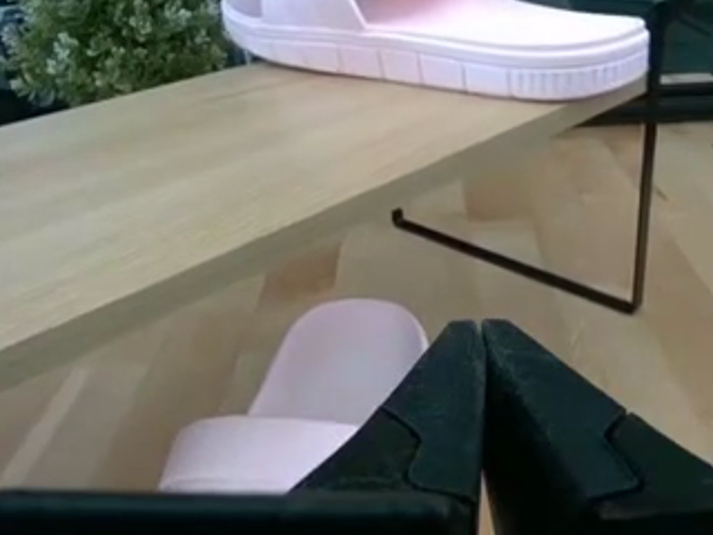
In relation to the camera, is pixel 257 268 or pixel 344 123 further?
pixel 344 123

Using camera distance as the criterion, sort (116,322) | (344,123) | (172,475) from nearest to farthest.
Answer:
(116,322) < (172,475) < (344,123)

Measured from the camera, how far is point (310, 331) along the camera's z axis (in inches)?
14.25

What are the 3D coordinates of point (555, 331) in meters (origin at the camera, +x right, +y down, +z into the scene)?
(0.116, 0.037, 0.414)

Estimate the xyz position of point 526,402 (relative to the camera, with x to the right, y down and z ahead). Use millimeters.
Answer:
(18, 14, 75)

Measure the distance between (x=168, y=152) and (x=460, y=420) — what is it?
0.25 m

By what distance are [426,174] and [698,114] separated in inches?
22.35

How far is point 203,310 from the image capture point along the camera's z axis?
0.47 m

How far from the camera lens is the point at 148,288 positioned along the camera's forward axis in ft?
0.66

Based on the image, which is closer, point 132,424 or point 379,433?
point 379,433

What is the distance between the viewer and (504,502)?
0.280ft

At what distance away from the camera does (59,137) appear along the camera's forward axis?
0.33 metres

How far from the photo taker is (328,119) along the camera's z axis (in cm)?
31.1

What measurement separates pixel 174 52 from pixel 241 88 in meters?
0.23

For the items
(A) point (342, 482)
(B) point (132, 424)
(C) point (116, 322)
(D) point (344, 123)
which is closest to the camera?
(A) point (342, 482)

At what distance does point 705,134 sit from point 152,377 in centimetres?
55.0

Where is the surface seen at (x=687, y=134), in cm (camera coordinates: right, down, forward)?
(32.3, -12.9, 67.2)

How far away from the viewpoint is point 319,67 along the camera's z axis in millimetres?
370

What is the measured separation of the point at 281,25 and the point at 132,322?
0.737 feet

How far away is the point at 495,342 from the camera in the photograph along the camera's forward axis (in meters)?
0.09

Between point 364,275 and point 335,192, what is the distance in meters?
0.25

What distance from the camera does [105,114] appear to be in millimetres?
349

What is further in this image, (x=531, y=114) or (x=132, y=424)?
(x=132, y=424)
